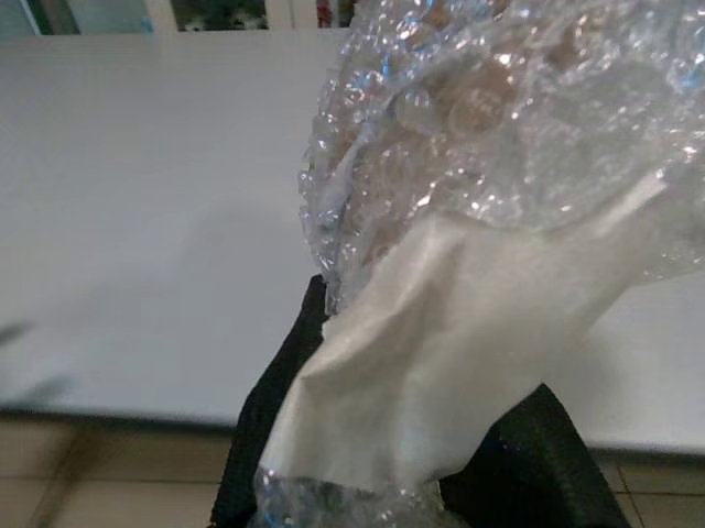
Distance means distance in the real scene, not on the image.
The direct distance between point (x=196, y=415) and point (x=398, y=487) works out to 12.7 cm.
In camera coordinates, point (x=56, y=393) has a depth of 17.6 cm.
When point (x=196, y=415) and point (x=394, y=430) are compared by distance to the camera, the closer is point (x=394, y=430).
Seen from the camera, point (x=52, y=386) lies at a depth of 17.8 cm.
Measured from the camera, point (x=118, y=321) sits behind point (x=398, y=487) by 14.2 cm.
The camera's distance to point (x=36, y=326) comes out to 20.3 cm.
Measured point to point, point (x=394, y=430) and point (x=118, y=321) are 18.1 cm apart.
